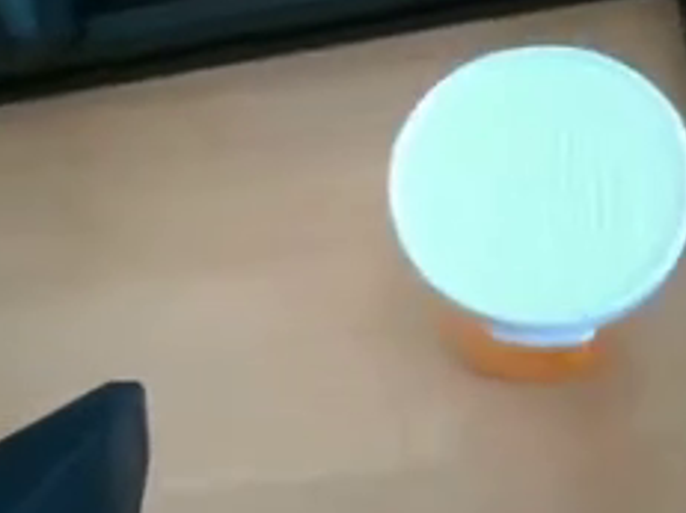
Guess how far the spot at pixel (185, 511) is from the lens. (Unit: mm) 201 mm
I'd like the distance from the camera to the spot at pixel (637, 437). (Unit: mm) 192 mm
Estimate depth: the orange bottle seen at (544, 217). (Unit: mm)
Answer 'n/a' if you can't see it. 141 mm
